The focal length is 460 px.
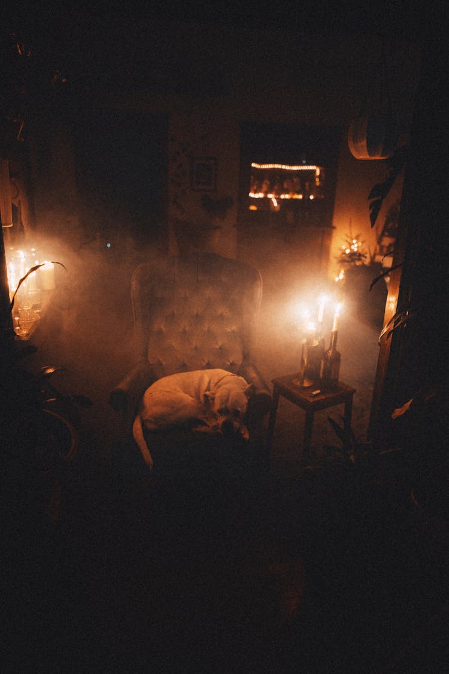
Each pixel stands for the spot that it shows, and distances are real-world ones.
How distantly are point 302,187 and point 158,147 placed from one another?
1.48 meters

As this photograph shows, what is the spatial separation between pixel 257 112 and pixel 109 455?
11.0 ft

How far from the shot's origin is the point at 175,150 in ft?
13.8

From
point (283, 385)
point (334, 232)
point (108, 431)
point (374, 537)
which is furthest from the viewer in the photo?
point (334, 232)

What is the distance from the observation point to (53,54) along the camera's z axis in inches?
146

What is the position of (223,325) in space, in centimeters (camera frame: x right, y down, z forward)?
(-1, -7, 276)

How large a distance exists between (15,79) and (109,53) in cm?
235

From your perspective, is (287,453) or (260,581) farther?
(287,453)

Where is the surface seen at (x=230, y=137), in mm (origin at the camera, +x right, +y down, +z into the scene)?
(54, -1886, 4328)

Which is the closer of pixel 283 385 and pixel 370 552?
pixel 370 552

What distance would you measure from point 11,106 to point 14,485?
5.84ft

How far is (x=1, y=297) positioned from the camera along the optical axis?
154cm

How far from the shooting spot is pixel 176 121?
4.16 m

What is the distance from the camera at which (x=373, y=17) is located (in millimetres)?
2275

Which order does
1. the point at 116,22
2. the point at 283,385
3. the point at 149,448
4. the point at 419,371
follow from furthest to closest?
the point at 116,22 > the point at 283,385 > the point at 149,448 > the point at 419,371

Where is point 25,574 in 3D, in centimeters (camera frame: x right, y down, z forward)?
(-66, 79, 152)

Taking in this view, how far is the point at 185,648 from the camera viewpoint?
5.40 ft

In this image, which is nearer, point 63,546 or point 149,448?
point 63,546

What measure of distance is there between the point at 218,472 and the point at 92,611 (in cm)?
74

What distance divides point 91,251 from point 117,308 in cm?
54

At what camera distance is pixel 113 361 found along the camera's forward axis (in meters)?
3.84

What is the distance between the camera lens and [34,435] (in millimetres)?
1498

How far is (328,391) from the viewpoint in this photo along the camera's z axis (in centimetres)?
253
